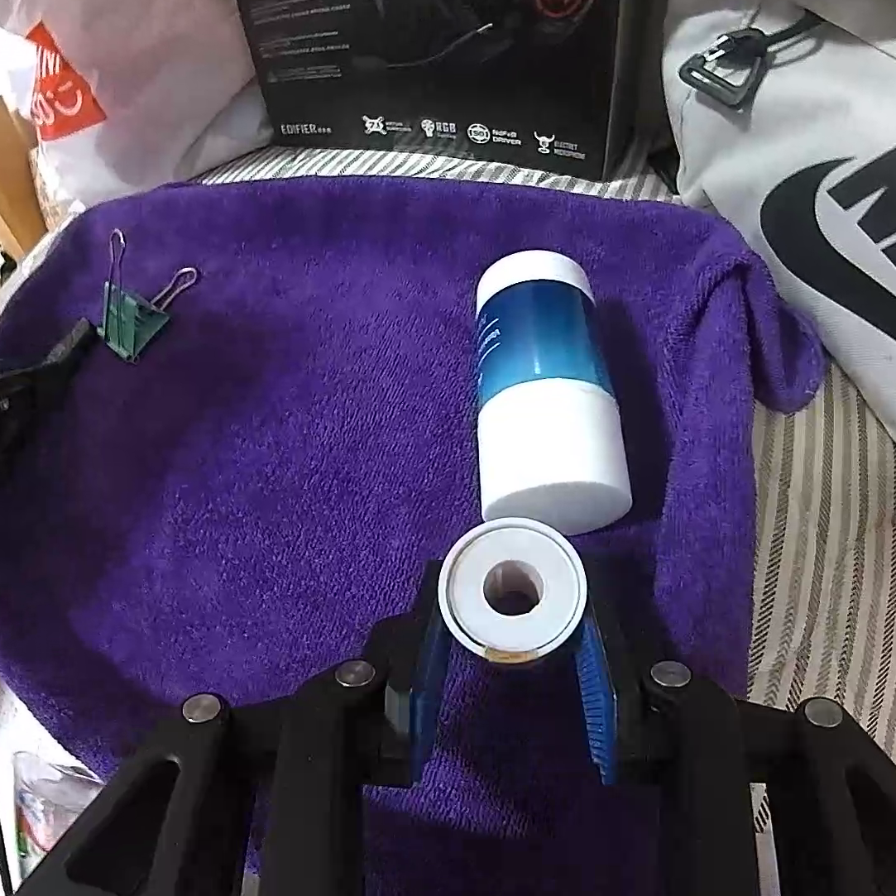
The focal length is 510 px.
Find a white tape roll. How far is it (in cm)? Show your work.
Location: (513, 581)
Edge pixels: (441, 608), (584, 573)
Apparent span = √((584 − 441)² + (608 − 573)²) = 147 px
Actual span ≈ 2.9 cm
Depth = focal length × actual span / apparent span = 510 × 2.9 / 147 = 10.1 cm
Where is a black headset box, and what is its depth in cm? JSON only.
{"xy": [453, 21], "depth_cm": 16.7}
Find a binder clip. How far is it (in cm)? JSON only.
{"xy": [131, 319], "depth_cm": 16.2}
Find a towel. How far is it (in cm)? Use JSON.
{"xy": [219, 510], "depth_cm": 13.8}
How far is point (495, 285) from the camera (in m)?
0.138
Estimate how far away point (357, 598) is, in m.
0.126
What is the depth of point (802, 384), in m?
0.158
